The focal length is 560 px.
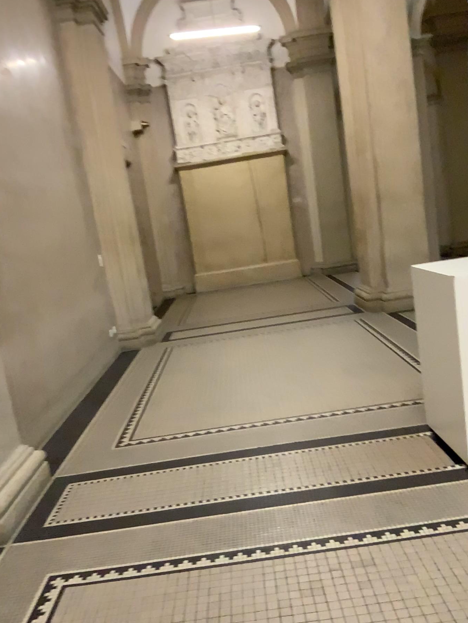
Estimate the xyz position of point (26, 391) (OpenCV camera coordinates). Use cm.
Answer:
(-149, 57, 402)

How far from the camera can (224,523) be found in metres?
2.63

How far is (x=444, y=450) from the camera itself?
3016mm

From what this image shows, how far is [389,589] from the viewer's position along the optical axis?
2.05 metres

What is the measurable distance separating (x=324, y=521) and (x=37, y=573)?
51.2 inches

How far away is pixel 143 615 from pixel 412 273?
2.10m

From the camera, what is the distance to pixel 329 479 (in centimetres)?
298

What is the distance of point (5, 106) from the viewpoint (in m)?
4.32

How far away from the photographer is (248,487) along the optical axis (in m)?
2.98

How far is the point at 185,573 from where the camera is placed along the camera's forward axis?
2.31 metres

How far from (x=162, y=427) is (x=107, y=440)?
0.40 meters

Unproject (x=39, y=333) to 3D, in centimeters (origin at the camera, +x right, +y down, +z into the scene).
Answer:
(-154, 18, 442)

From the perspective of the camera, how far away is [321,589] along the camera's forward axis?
210 cm

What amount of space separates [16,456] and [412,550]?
2167 mm

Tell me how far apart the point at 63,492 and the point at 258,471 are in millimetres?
1135

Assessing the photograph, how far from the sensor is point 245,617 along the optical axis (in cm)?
203

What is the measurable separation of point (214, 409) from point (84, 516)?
154cm

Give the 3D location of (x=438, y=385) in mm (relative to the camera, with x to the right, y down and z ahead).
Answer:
(1105, 401, 3024)
